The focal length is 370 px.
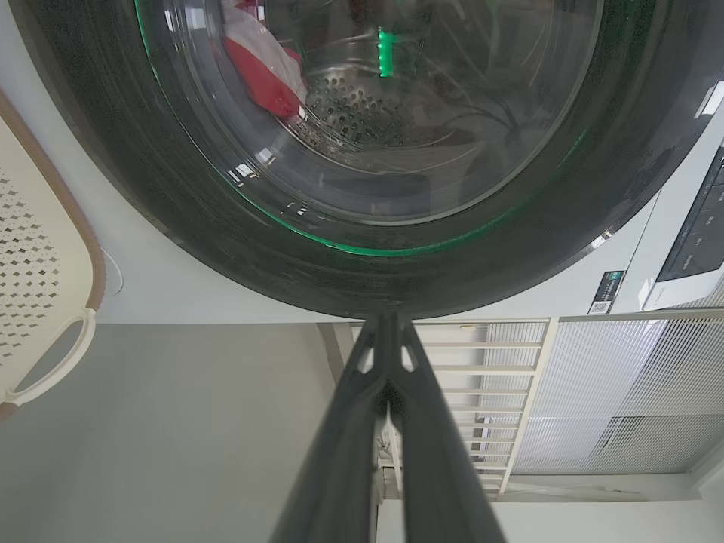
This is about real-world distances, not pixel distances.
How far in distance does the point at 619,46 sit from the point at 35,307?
60.4cm

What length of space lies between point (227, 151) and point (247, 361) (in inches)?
33.40

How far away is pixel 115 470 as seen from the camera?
0.609 meters

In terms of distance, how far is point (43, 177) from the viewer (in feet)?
1.200

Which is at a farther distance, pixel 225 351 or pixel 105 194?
pixel 225 351

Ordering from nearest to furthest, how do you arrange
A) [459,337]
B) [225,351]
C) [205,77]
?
[205,77]
[225,351]
[459,337]

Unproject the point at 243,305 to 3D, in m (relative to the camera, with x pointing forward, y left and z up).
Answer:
(0.424, 0.134, -0.039)

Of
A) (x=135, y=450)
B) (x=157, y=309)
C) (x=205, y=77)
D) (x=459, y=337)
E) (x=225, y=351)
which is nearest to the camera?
(x=205, y=77)

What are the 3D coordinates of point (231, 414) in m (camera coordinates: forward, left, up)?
(0.995, 0.351, -0.388)

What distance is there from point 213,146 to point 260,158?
4.2 cm

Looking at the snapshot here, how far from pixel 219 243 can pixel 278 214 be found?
0.062 meters

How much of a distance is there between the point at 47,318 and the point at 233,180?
0.266m

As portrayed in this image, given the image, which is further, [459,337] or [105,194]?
[459,337]

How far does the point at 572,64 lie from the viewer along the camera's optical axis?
27.3cm

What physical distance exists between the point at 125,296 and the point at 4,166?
0.558 feet

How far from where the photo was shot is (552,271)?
1.063 feet

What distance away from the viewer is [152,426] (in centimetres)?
69.6

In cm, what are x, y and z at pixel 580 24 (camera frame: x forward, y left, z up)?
(25.9, -16.0, 18.2)

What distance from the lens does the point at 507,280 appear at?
341 millimetres

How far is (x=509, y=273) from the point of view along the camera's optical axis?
0.340 m

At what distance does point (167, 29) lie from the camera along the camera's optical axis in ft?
0.965

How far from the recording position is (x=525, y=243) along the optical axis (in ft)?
1.093

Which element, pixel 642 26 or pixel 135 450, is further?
pixel 135 450
